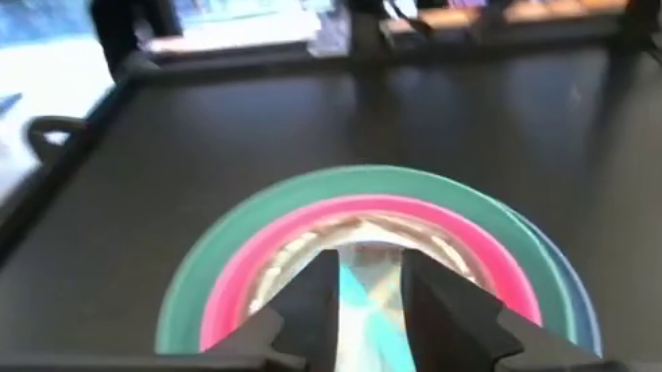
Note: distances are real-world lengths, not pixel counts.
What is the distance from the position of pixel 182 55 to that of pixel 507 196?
56.6cm

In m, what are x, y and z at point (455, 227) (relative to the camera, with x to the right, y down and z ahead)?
(0.088, 0.029, 0.310)

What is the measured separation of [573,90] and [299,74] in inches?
14.08

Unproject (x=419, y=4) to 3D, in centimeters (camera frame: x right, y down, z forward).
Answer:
(18.3, -37.4, 90.1)

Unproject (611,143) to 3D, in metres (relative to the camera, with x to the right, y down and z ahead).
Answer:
(0.281, -0.043, 0.437)

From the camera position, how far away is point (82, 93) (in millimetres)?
2888

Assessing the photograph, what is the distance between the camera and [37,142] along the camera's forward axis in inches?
22.66

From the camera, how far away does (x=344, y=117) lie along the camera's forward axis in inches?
21.00

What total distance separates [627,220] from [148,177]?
0.467 m

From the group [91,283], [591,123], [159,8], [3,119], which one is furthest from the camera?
[3,119]

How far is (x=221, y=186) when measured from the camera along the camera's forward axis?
1.499ft

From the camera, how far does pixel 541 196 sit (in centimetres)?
39.1

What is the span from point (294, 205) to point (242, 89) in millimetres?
329

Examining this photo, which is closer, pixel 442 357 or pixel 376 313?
pixel 442 357

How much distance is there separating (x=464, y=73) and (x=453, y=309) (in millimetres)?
560

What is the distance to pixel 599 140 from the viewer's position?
44.1 centimetres

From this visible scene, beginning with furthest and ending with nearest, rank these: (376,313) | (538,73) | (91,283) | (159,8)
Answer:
(159,8) > (538,73) > (91,283) > (376,313)

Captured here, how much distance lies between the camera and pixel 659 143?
1.404ft

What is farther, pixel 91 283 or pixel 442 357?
pixel 91 283

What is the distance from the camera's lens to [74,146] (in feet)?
1.779

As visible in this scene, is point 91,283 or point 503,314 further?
point 91,283

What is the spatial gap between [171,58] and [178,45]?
0.186ft

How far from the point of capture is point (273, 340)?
61mm
